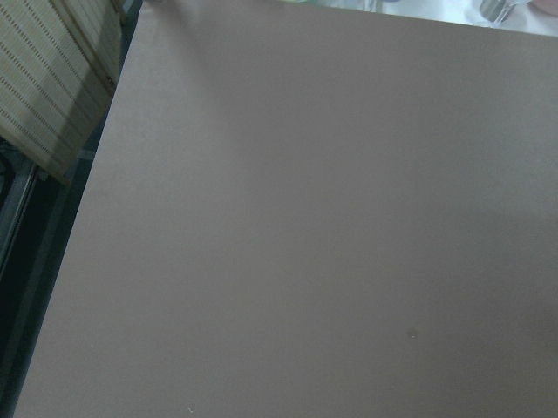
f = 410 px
Query: What's the camera depth reading for the surface at (89, 252)?
Result: 52.3 cm
Query: Estimate how far from the lens the surface at (514, 136) is.
Result: 58.2 cm
Query: how far between the surface at (261, 251) and the surface at (313, 101)
Result: 23.8 cm
Query: Can you measure the surface at (207, 43) to the surface at (204, 194)?
Result: 25.2 cm
Query: From where the camera sits, does the surface at (261, 251) lie nearer than the surface at (207, 43)? (yes/no)
Result: yes
Query: I'm wondering how far the surface at (89, 252) is from the surface at (533, 305).
Result: 56.8 cm
